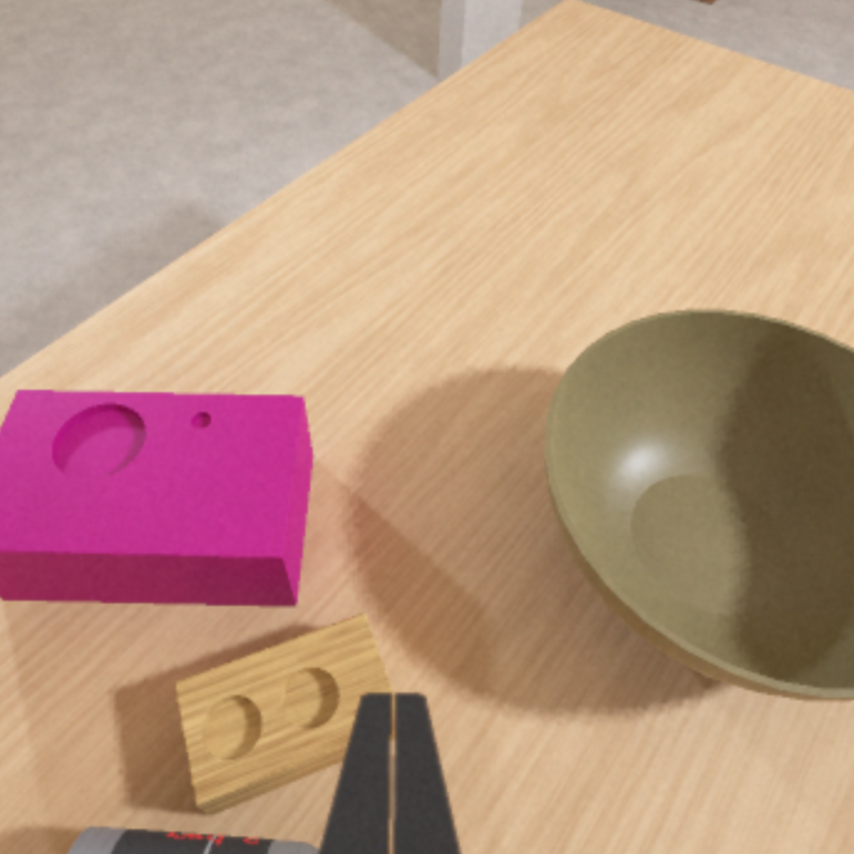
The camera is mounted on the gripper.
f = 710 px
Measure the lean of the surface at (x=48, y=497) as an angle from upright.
90 degrees
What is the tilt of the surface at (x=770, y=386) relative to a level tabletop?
62 degrees
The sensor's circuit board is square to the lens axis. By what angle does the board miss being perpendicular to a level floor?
55 degrees
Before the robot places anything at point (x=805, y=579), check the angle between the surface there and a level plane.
17 degrees
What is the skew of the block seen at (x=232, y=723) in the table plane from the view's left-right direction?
22 degrees
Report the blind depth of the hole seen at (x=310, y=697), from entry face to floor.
0.7 centimeters
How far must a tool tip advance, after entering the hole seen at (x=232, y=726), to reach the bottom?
0.6 centimeters
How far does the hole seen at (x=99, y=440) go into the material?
0.6 centimeters
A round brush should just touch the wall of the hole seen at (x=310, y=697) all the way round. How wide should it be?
2.4 centimeters
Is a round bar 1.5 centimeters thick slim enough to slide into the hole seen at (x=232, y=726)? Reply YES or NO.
YES
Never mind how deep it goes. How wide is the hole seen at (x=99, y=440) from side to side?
4.4 centimeters
